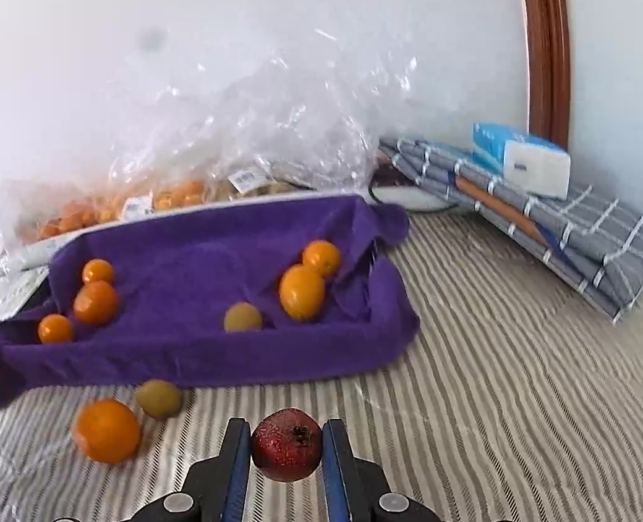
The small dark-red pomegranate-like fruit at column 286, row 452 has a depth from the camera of 0.098 meters.
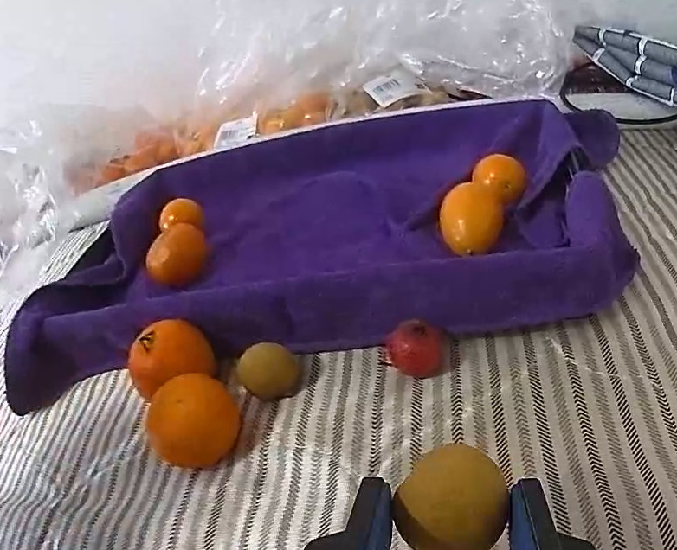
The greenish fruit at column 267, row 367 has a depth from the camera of 0.226 meters.
